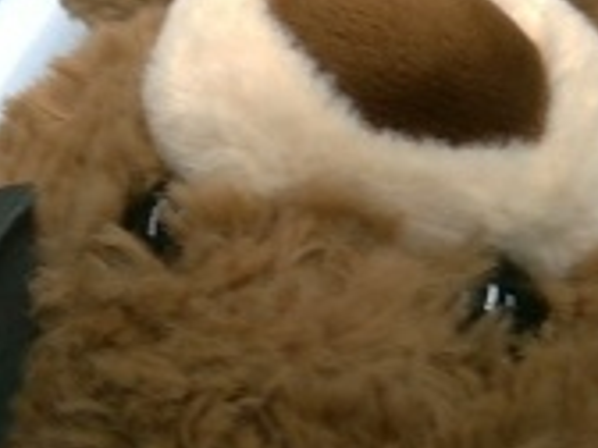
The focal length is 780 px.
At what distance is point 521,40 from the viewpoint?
0.085 m

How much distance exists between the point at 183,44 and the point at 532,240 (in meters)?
0.044

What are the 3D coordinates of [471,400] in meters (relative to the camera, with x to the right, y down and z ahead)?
(0.017, 0.017, 0.077)

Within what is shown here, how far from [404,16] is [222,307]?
37mm

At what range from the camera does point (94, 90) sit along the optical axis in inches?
3.76

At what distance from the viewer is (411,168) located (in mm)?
80

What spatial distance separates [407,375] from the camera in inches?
2.99

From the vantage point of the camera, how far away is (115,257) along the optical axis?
8.4 centimetres

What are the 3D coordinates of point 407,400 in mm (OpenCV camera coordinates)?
(10, 17, 75)

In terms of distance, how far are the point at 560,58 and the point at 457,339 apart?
0.033m

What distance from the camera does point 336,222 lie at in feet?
0.269

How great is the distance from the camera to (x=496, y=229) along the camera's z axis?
8.1 cm

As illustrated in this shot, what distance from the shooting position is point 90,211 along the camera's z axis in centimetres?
8.6

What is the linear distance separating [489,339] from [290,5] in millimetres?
42

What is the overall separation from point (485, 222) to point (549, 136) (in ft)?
0.038

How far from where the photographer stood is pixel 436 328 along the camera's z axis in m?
0.078

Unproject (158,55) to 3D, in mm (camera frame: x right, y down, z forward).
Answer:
(-17, -20, 89)

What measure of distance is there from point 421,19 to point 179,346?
0.141ft
